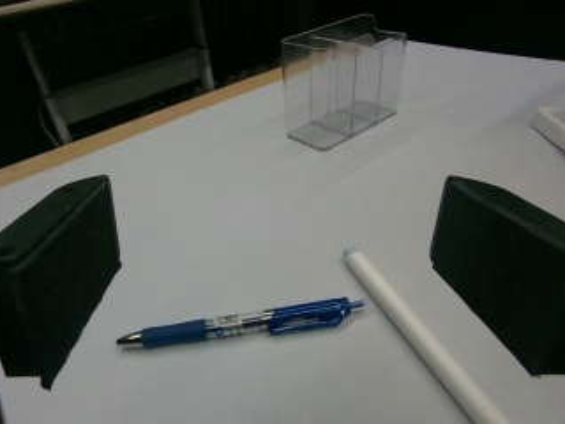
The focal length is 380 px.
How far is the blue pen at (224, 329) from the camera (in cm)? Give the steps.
Actual span ≈ 14.7 cm
Edge pixels: (123, 345), (362, 308)
Span in pixels = √((362 − 123)² + (345 − 308)²) = 242 px
Depth = focal length × actual span ÷ span in pixels = 380 × 14.7 ÷ 242 = 23.1 cm
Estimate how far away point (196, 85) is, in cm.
214.3
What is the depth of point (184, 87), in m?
2.11
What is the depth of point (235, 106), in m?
0.52
